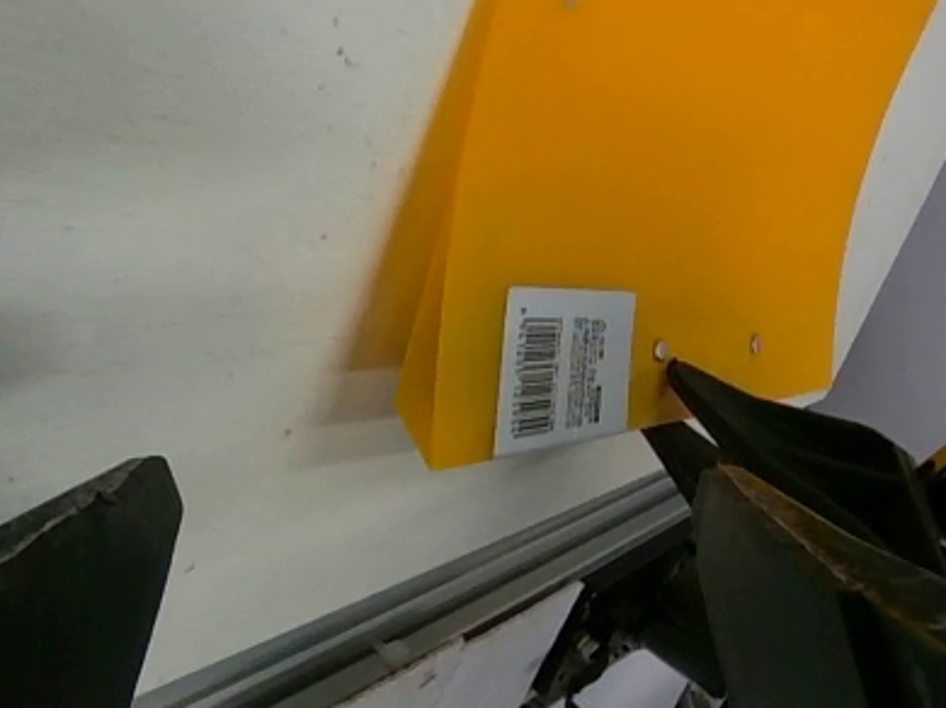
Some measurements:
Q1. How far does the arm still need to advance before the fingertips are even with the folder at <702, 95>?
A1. 6.8 inches.

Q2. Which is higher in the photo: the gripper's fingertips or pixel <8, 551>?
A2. The gripper's fingertips.

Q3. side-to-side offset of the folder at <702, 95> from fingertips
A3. Right: 3.1 inches.

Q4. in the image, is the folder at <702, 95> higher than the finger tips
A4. Yes.

